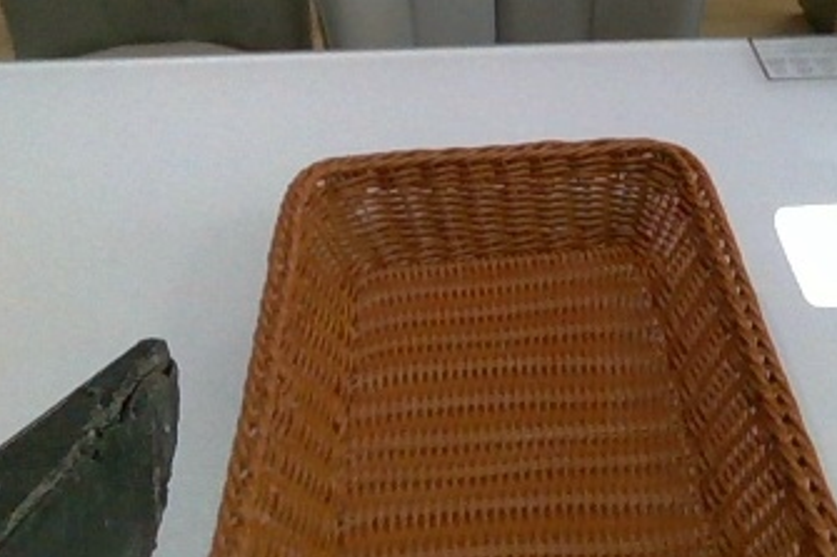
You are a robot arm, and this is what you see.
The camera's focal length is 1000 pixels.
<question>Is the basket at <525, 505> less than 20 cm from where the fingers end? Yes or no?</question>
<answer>No.</answer>
